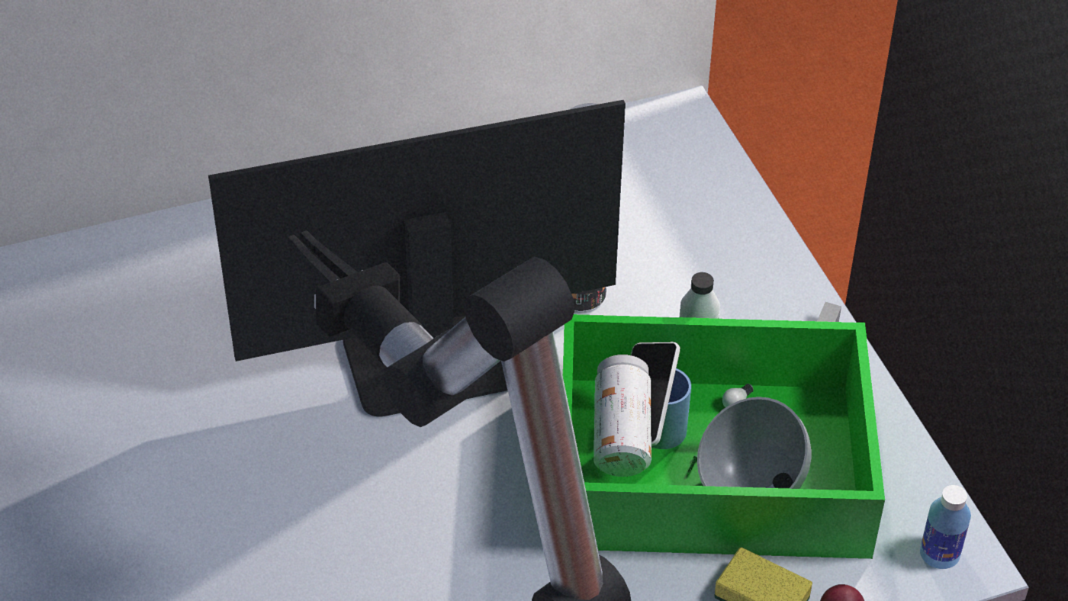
1. quick q: point (310, 256) under 5.5 m from the cam? Return a boolean.
true
2. How far does the camera sit from the sponge located at (760, 580)?
Looks like 2.48 m.
3. Point (483, 493) is how far from the camera?
Roughly 2.62 m from the viewpoint.
4. Find the real distance, not the image one, between the jar located at (622, 416) and the bowl located at (754, 445).
Roughly 0.22 m in a straight line.
5. Please determine how far apart the sponge located at (760, 580) and point (483, 493) are.
The distance is about 0.38 m.
6. How far off is the bowl located at (754, 445) from whoever took this picture?
Depth: 2.63 m.
7. Please compare point (855, 217) and point (353, 346) and say which is nearer to the camera.
I'd say point (353, 346).
